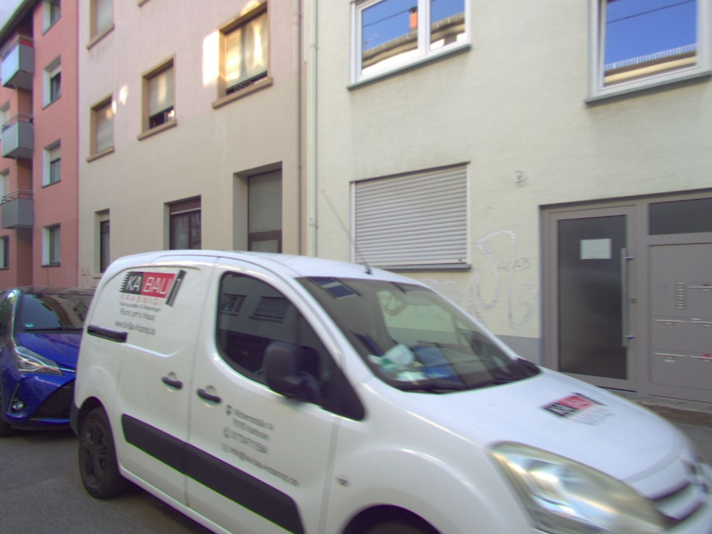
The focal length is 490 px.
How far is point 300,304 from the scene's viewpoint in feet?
11.0

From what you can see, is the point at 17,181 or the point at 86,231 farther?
the point at 17,181

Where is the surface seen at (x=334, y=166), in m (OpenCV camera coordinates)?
(-0.33, -1.54, 7.82)

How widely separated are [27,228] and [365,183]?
17.5m

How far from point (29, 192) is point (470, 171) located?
2001 centimetres

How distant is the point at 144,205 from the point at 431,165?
8341mm

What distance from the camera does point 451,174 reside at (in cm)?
650

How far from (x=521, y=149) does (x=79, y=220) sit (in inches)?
552

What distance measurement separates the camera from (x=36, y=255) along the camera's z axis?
1779cm

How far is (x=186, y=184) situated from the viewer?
1091 centimetres

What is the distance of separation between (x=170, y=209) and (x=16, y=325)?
21.5 ft

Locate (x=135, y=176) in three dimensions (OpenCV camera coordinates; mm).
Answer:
(-5601, -2232, 12603)

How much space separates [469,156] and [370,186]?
65.5 inches

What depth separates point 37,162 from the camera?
706 inches

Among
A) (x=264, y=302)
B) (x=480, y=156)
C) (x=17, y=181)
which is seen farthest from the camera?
(x=17, y=181)

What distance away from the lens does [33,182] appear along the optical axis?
1815 centimetres

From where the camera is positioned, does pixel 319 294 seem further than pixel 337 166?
No

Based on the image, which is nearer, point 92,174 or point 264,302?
point 264,302

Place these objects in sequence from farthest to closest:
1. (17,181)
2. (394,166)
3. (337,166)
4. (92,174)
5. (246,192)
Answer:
(17,181) > (92,174) > (246,192) > (337,166) > (394,166)

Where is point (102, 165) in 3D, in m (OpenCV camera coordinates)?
(-7.17, -2.79, 14.03)

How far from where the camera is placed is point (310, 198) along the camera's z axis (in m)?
8.13

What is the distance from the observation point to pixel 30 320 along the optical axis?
21.4 ft

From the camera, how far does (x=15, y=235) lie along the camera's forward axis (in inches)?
775
